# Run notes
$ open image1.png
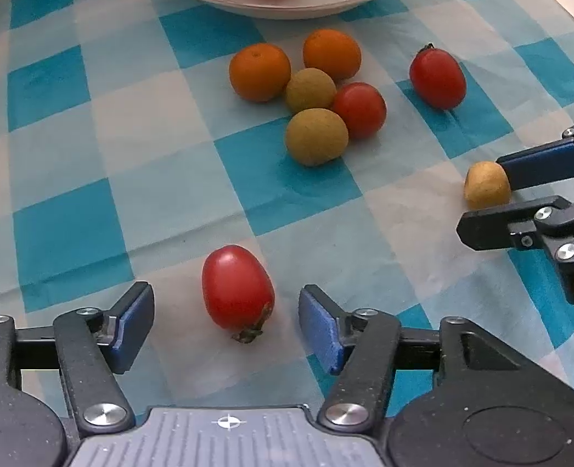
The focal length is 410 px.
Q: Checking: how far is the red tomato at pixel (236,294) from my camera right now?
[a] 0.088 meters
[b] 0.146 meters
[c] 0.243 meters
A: b
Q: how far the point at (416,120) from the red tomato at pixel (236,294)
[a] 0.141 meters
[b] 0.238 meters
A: a
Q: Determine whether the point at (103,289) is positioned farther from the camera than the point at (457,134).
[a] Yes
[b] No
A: b
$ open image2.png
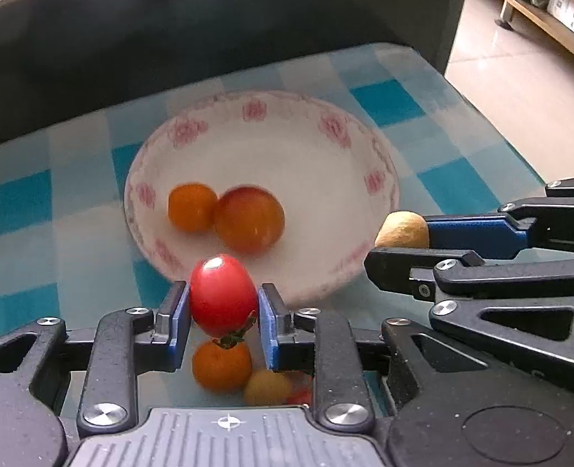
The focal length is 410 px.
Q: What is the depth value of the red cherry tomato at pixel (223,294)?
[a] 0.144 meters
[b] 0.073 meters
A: a
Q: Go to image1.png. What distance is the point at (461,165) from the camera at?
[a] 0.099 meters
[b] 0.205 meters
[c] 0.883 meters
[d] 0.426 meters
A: b
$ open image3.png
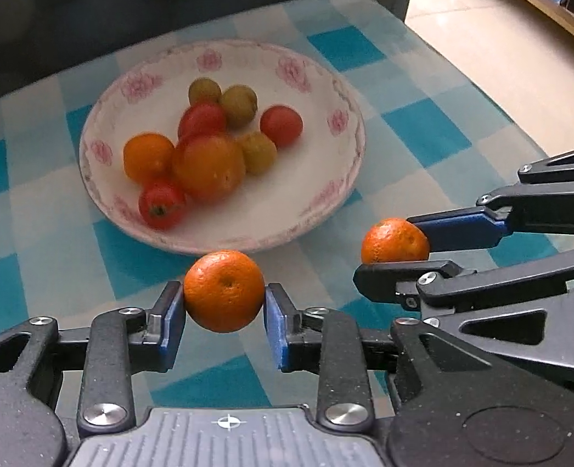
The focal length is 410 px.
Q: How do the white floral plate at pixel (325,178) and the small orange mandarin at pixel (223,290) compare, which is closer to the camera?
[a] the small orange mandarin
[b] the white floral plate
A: a
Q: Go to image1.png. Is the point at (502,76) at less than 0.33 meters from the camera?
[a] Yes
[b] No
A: a
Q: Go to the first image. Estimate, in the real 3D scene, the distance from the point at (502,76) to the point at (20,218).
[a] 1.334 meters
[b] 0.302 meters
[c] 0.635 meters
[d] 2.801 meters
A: b
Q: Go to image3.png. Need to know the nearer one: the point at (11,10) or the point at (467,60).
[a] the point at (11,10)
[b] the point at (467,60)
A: a
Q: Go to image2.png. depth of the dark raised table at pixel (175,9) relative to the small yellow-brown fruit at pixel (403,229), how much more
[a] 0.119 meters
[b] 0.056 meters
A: a
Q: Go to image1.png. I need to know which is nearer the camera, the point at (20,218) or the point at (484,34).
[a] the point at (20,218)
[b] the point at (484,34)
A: a
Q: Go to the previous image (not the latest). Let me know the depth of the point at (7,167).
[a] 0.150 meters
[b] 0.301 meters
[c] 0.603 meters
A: b
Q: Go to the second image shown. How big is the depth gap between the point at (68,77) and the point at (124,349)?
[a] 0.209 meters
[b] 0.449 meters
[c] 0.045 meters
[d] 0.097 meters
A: a
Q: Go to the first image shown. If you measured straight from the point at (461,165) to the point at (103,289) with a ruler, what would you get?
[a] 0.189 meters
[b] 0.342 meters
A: a
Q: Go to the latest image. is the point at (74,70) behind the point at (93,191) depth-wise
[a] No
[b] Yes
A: b
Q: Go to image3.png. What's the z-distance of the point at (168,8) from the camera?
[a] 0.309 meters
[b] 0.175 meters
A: a
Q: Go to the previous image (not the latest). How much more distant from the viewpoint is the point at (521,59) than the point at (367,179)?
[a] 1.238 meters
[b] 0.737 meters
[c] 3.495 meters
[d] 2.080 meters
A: b
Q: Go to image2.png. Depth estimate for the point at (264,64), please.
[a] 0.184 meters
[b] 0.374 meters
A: b
